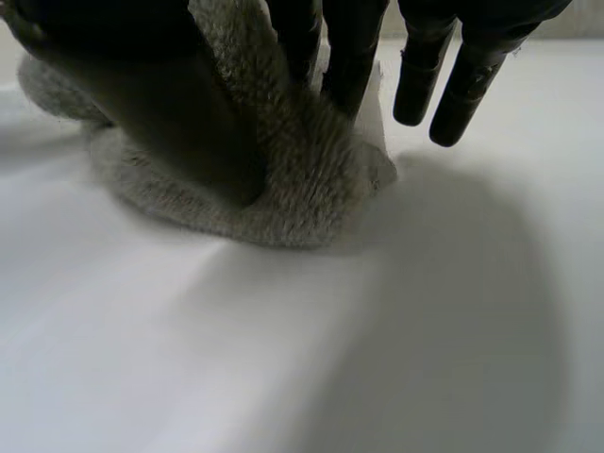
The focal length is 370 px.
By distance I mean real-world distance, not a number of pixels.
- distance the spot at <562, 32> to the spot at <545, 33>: 20 mm
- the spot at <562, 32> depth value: 510 mm
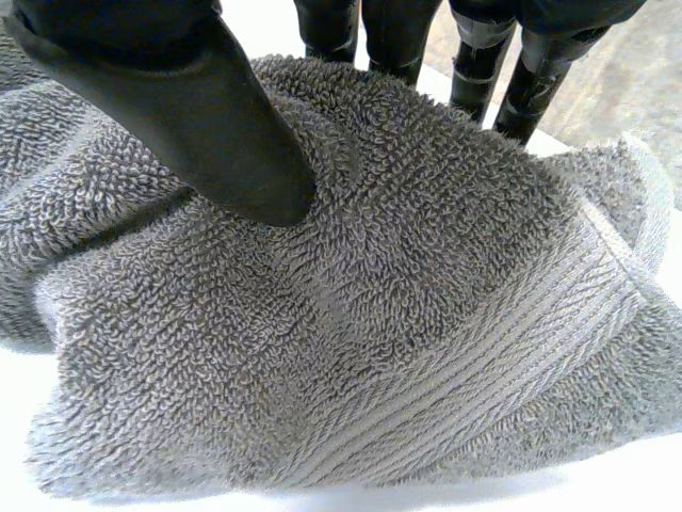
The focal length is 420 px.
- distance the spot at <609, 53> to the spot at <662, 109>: 105 mm
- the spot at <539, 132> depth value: 655 mm
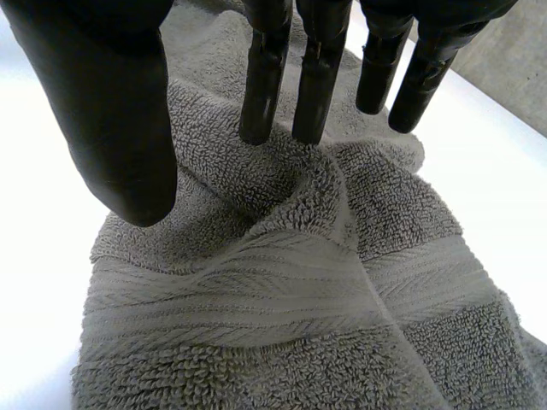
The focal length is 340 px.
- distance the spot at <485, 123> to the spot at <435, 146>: 173 mm
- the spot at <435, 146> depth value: 388 mm
